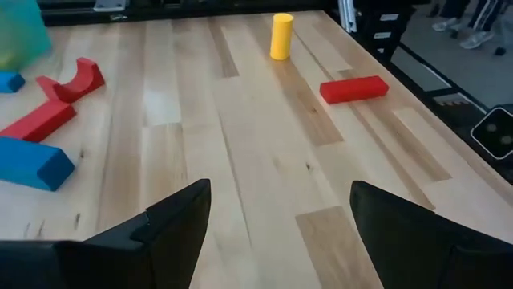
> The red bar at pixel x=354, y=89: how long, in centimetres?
roughly 10 cm
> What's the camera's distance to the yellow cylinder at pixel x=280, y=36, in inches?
roughly 15 in
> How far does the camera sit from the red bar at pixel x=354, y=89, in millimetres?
roughly 346 mm
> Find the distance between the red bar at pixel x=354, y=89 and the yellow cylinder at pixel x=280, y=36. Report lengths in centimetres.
roughly 13 cm
